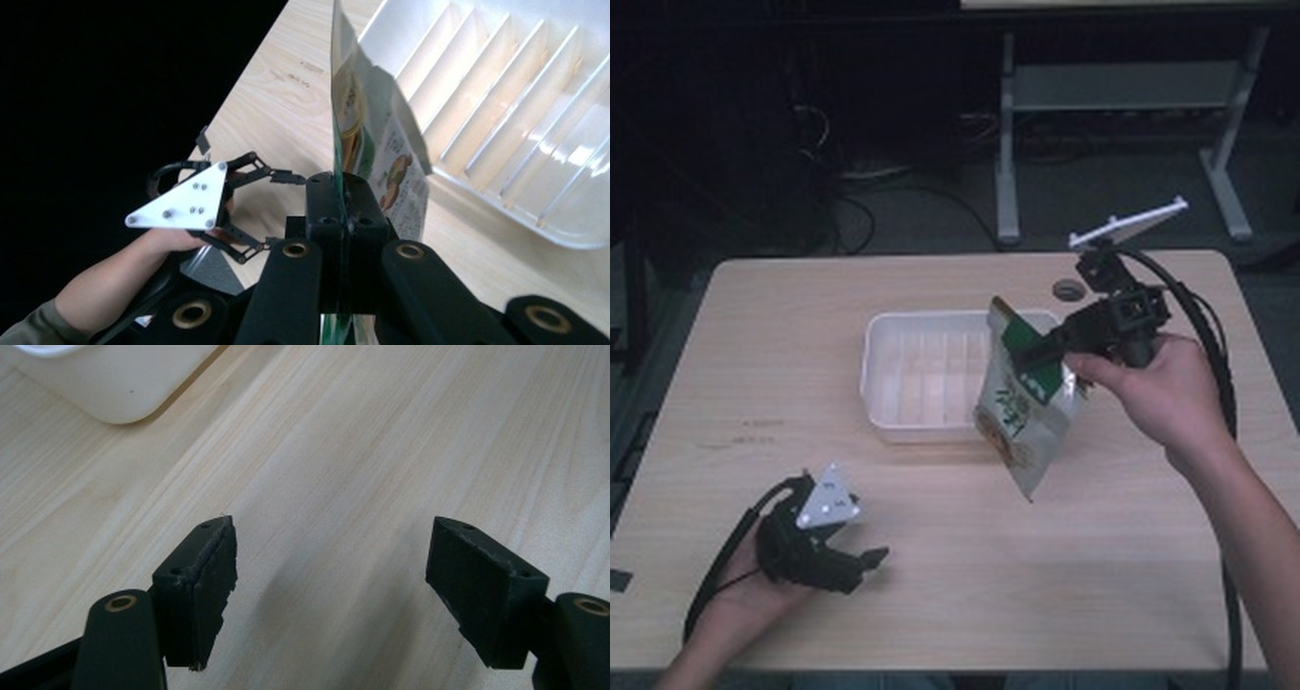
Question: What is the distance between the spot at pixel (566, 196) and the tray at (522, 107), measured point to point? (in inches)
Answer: 2.9 in

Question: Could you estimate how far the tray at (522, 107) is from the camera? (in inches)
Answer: 9.2 in

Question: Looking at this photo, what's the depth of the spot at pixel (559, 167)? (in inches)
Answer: 10.0 in

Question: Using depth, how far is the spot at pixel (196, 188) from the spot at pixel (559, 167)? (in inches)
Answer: 11.9 in

